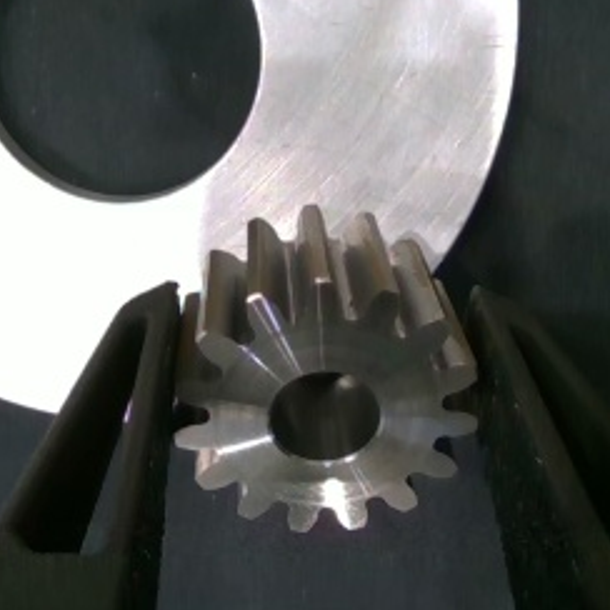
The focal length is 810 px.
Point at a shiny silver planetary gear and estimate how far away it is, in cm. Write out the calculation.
Pixel: (323, 411)
Endpoints: (183, 368), (473, 368)
Span in the image = 473 − 183 = 290 px
True span ≈ 3.9 cm
Depth = focal length × true span / span in the image = 810 × 3.9 / 290 = 10.9 cm
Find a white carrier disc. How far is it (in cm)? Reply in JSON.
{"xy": [378, 93], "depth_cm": 13.7}
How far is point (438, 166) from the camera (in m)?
0.14
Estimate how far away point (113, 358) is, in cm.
10.3
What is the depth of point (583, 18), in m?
0.14
